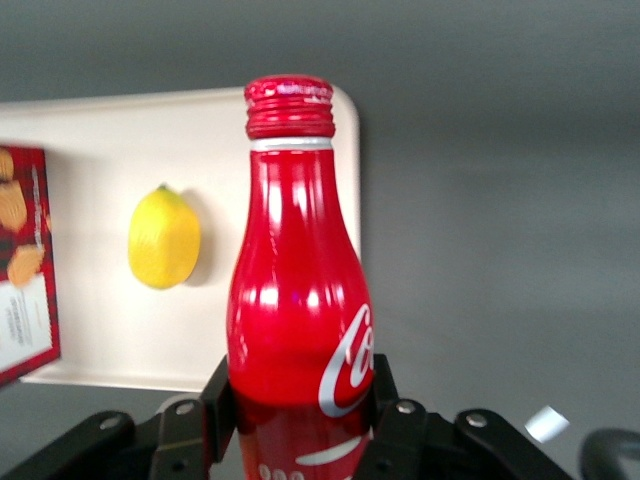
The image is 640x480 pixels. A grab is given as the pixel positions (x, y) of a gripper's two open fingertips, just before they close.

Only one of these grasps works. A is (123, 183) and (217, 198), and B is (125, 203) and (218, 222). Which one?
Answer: B

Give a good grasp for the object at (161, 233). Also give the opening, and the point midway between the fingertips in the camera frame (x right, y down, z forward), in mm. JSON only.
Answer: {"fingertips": [[141, 192], [188, 290]], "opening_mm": 90, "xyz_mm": [-132, 1, 318]}

